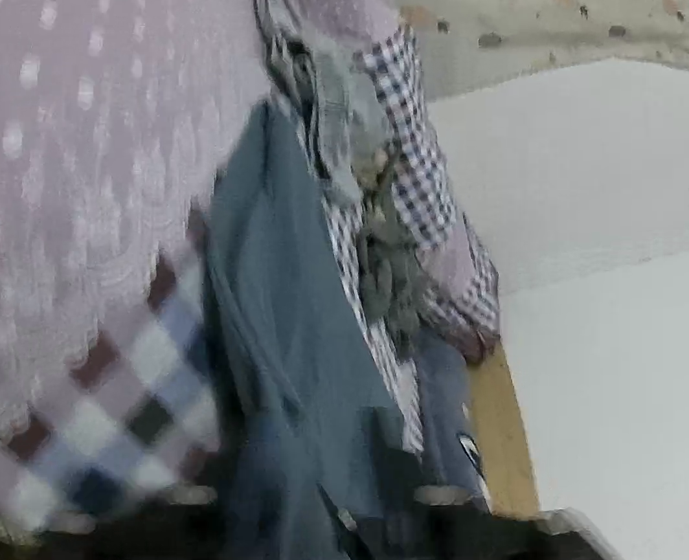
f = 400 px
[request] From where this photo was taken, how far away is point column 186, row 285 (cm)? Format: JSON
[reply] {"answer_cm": 19.5}
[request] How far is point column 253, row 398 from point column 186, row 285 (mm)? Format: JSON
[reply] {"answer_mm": 73}
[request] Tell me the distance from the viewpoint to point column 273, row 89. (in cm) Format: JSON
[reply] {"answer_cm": 48.1}
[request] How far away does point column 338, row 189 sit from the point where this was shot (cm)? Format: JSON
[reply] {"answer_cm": 59.5}
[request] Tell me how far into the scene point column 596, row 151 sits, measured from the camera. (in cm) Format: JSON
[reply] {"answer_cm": 143.5}
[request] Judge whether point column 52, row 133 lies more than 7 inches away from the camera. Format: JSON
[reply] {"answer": false}
